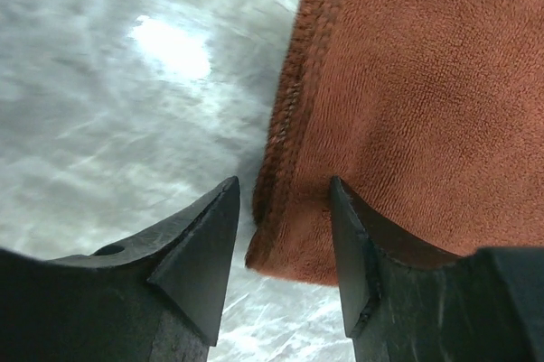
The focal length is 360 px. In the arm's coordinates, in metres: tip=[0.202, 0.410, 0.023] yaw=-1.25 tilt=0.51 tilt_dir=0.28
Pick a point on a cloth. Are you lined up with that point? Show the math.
Cloth: at (434, 64)
Where the gripper would land: (283, 187)
Offset right in the image ≈ 0.055 m
Offset up in the image ≈ 0.051 m
Image right, in the arm's axes = (cos(yaw), sin(yaw)) = (cos(-1.25), sin(-1.25)) = (0.315, -0.949)
Image up, in the arm's axes = (-sin(yaw), cos(yaw)) = (0.949, 0.315)
Move = offset right × image right + offset up × image up = 0.055 × (0.315, -0.949) + 0.051 × (0.949, 0.315) = (0.066, -0.036) m
Target = tip + move = (0.202, 0.410) + (0.066, -0.036) = (0.268, 0.374) m
Length of the move = √(0.066² + (-0.036)²) = 0.075 m
Lined up (within 0.02 m)? 0.075 ≥ 0.02, so no
